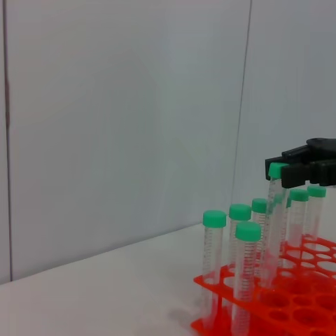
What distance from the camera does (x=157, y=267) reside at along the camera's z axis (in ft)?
1.727

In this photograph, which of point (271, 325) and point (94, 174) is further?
point (94, 174)

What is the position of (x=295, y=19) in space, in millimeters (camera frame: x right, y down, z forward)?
(224, -262, 755)

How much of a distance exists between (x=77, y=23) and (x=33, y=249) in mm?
263

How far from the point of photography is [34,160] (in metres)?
0.479

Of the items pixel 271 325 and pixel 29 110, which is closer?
pixel 271 325

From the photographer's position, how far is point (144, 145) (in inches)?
22.92

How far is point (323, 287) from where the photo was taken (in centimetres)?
39.5

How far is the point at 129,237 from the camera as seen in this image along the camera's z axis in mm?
598

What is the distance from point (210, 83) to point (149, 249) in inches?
10.30

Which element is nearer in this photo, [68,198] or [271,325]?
[271,325]

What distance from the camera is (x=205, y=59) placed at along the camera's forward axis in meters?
0.626

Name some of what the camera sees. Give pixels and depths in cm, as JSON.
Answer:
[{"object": "rack", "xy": [315, 296], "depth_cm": 37.9}, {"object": "tube", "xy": [273, 209], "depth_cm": 39.7}]

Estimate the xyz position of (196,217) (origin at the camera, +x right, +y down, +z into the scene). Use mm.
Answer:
(46, 81, 686)

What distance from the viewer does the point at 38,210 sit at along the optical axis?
0.496 meters

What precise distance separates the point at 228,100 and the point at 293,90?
18.7 cm

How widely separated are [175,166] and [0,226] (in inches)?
10.32

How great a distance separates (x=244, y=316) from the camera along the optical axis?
0.366 m
